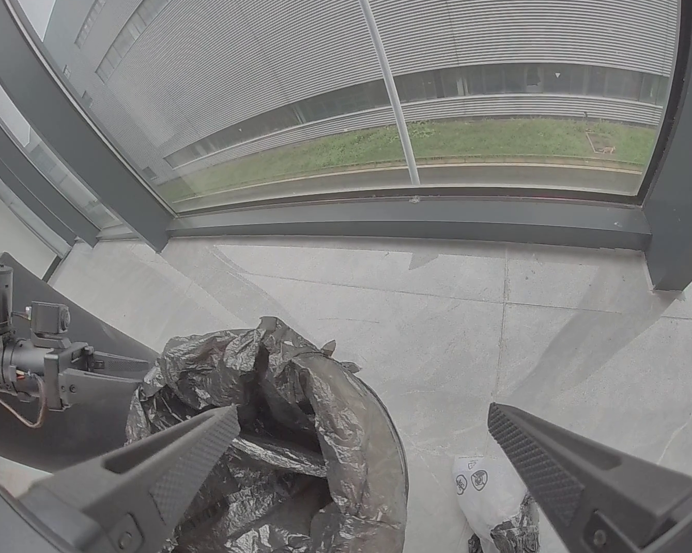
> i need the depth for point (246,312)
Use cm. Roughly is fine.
Approx. 58 cm.
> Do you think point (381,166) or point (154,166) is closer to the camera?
Point (381,166).
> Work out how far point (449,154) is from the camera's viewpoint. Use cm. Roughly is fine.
Approx. 43 cm.
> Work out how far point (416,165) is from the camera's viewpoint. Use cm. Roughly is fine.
Approx. 48 cm.
